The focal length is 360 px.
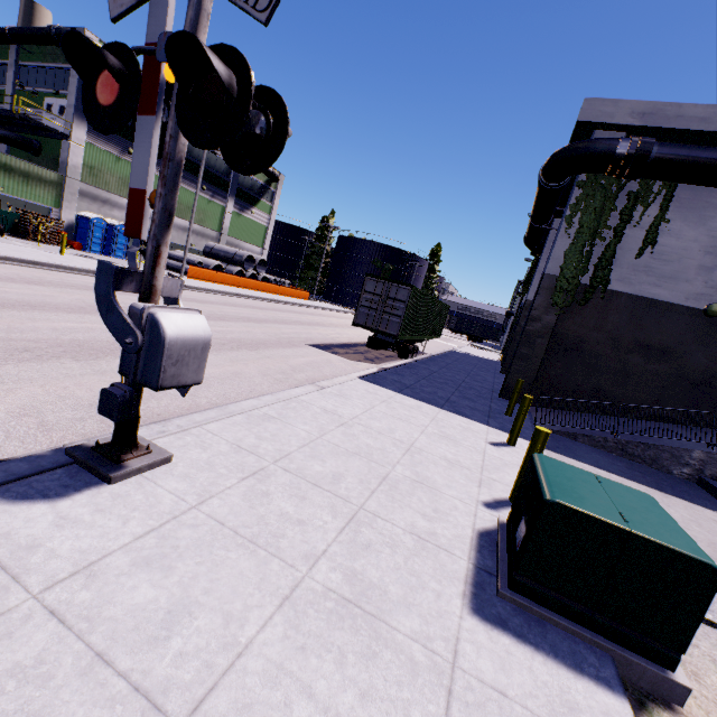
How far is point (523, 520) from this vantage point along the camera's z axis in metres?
3.64

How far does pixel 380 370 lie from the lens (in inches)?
496

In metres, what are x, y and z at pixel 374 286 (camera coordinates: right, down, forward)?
(0.71, -3.17, 15.72)

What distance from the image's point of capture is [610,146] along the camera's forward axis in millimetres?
11344

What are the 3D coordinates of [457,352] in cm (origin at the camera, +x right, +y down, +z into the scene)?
(840, -52, 3036)

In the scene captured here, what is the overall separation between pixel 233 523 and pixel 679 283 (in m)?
15.5

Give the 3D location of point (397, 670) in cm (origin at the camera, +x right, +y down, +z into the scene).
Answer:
(26, 208, 239)

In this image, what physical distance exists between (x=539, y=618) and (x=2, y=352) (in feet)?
28.5

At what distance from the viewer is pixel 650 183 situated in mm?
12312

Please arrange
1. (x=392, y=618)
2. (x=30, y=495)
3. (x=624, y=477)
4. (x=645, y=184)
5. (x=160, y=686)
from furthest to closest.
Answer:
(x=645, y=184)
(x=624, y=477)
(x=30, y=495)
(x=392, y=618)
(x=160, y=686)

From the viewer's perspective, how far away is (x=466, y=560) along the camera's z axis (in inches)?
146

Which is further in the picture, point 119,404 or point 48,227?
point 48,227

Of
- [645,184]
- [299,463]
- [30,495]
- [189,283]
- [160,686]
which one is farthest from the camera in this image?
[189,283]

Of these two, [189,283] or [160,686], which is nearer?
[160,686]

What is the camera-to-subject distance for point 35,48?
89.9ft

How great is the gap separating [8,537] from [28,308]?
9276 mm

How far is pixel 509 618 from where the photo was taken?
3102 millimetres

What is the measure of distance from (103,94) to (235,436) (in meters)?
3.90

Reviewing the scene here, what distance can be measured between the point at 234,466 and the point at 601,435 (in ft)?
34.6

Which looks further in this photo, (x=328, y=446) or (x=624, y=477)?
(x=624, y=477)

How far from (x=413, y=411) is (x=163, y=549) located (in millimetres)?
6533

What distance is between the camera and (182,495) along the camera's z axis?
11.5 ft

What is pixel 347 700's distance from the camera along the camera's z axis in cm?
213
